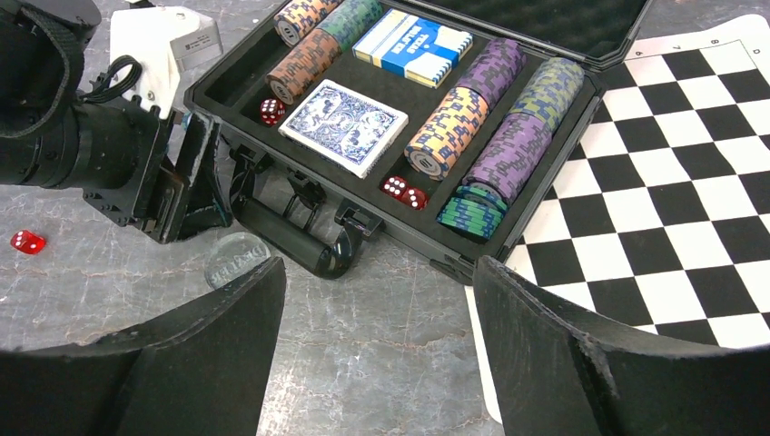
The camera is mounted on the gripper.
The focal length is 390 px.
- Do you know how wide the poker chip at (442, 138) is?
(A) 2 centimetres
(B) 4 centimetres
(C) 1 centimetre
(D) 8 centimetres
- B
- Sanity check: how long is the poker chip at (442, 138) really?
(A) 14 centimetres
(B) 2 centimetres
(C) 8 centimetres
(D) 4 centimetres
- C
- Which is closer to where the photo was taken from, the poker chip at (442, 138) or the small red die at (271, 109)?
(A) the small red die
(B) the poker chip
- B
